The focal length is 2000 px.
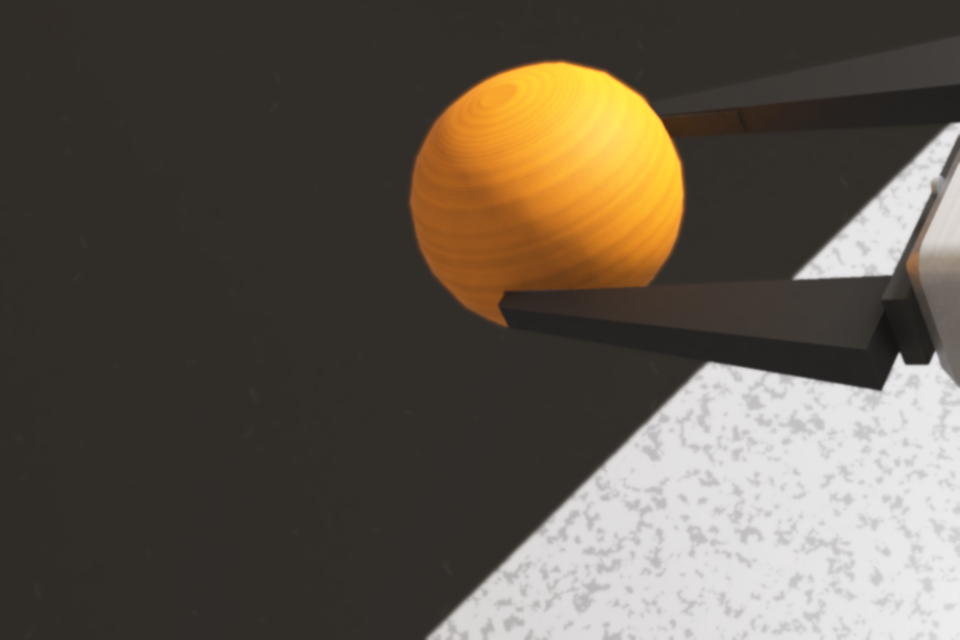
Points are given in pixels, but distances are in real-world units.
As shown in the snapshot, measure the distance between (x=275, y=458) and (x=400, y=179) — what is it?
0.341 metres

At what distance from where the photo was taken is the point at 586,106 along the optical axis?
470 mm

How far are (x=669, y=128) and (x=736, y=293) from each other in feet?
0.287

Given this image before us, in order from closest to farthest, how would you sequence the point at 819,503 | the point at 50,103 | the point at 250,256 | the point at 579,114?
the point at 579,114, the point at 819,503, the point at 250,256, the point at 50,103

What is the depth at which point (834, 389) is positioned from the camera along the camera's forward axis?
87.1cm

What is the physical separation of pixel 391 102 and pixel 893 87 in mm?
1705

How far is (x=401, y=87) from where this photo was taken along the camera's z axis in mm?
2164

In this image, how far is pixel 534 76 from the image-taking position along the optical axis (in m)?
0.482

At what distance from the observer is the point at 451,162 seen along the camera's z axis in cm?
47.3

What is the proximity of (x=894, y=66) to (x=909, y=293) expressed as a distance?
9.5 cm

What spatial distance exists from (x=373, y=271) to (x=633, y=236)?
5.194 feet

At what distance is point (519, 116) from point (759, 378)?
0.432 metres

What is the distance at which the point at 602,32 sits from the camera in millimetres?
2160

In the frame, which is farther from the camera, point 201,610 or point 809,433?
point 201,610

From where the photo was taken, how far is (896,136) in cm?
203.3

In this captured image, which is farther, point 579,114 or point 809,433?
point 809,433

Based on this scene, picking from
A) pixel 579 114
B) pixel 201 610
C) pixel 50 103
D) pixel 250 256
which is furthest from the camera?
pixel 50 103

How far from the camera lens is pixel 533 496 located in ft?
6.192

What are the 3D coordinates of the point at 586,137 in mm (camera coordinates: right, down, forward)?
(25, -43, 466)

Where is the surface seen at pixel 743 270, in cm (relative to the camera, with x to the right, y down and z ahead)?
(26.1, -4.9, 197.9)

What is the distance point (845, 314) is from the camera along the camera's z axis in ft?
1.346

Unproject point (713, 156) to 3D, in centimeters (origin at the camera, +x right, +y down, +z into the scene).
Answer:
(24.0, -16.8, 205.5)

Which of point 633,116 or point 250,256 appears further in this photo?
point 250,256
